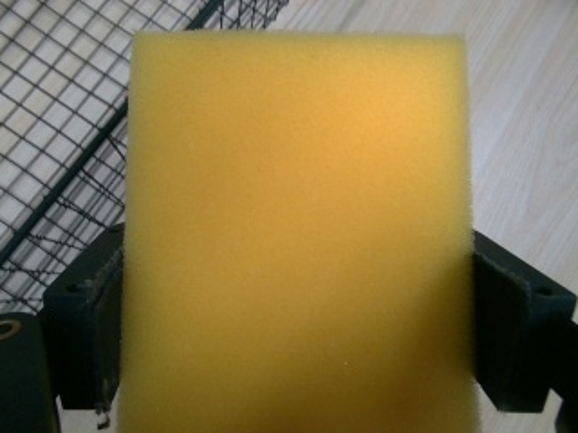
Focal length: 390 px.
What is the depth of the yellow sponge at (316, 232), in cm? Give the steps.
Real size ≈ 6.9 cm
Opposite edges: (125, 232), (470, 232)
Size in the image = 470 − 125 = 345 px
Distance = focal length × real size / size in the image = 390 × 6.9 / 345 = 7.8 cm
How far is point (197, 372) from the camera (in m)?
0.075
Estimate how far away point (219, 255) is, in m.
0.076
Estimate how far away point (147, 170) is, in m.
0.077
